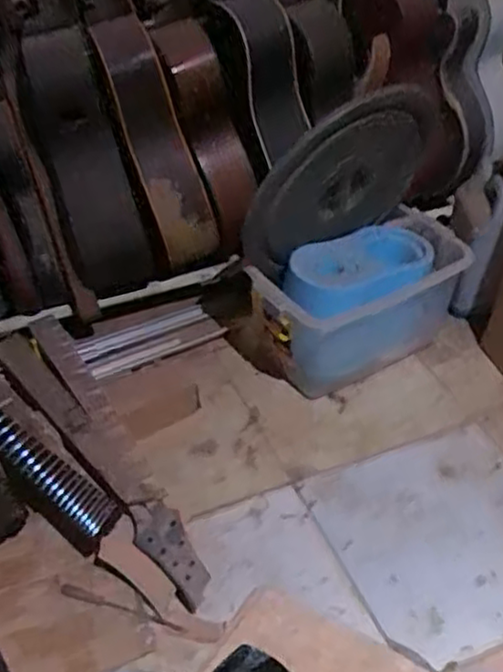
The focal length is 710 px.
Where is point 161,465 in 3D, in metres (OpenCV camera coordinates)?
(-0.169, 0.245, 1.321)

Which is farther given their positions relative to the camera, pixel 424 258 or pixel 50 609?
pixel 424 258

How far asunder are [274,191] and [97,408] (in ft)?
1.66

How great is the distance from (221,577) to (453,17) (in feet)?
4.16

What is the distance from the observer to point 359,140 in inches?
50.67

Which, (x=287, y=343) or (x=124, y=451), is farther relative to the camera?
(x=287, y=343)

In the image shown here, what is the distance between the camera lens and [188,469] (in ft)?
4.34

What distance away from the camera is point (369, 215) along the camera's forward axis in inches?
59.77

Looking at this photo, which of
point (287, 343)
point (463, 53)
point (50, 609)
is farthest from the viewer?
point (463, 53)

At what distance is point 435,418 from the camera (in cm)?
140.2

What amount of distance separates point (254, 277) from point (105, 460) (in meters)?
0.46

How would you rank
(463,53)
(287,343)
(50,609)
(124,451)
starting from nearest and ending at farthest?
(50,609) → (124,451) → (287,343) → (463,53)

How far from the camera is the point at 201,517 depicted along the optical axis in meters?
1.22

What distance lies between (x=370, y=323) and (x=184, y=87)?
2.067ft

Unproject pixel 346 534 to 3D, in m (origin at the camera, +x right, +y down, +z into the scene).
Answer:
(0.165, 0.344, 1.219)

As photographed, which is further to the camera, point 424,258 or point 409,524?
point 424,258

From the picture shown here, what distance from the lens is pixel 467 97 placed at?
164.8 centimetres

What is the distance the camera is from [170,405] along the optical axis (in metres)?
1.39

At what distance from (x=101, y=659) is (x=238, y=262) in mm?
884

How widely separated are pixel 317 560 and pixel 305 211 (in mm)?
645

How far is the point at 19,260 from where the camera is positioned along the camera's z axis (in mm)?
1529

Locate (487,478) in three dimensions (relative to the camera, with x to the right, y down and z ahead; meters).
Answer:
(0.430, 0.260, 1.304)

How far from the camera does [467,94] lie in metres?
1.64
